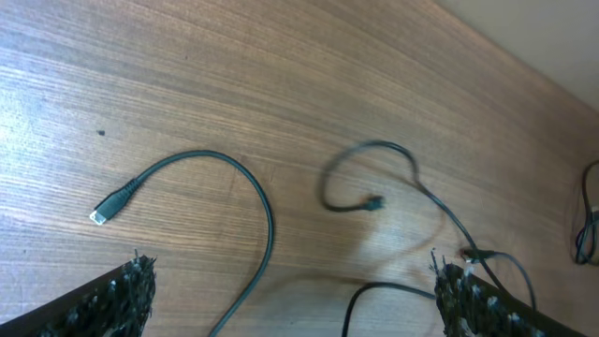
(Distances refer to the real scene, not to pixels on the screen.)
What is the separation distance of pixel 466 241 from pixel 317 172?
274mm

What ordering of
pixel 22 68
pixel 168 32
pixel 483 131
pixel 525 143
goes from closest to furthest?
1. pixel 22 68
2. pixel 168 32
3. pixel 483 131
4. pixel 525 143

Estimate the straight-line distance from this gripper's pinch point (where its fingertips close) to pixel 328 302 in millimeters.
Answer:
282

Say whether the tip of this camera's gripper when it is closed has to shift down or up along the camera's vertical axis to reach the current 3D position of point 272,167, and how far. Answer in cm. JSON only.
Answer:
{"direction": "up", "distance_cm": 3.6}

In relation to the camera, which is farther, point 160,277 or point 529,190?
point 529,190

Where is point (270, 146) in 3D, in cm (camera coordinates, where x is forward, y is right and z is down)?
(32.0, -3.2, -2.4)

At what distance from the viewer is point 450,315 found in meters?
0.088

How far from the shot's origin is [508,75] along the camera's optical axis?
0.500 meters

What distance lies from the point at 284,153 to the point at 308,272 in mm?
134

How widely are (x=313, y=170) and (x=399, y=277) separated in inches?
7.40

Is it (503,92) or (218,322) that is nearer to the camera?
(218,322)

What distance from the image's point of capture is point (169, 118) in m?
0.278

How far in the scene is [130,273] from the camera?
8.2 centimetres

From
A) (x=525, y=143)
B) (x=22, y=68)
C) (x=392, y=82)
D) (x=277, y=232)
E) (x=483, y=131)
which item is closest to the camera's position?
(x=22, y=68)

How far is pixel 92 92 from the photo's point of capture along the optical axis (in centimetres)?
25.2

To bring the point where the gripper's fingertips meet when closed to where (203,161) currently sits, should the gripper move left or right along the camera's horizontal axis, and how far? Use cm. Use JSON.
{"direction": "left", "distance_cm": 9.2}

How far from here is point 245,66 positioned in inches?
12.16

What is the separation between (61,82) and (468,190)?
0.505 metres

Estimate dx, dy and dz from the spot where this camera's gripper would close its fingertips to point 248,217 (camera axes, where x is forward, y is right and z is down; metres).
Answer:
(0.214, -0.052, 0.015)

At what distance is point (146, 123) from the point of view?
10.62 inches

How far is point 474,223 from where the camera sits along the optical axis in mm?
460

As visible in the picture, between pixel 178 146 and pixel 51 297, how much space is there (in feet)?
0.509

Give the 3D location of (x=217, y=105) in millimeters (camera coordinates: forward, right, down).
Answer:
(297, -81, -63)

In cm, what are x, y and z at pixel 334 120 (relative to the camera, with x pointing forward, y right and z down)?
(35.4, 4.0, -5.7)

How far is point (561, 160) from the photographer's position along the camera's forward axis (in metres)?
0.569

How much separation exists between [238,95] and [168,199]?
120 millimetres

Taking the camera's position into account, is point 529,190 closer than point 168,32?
No
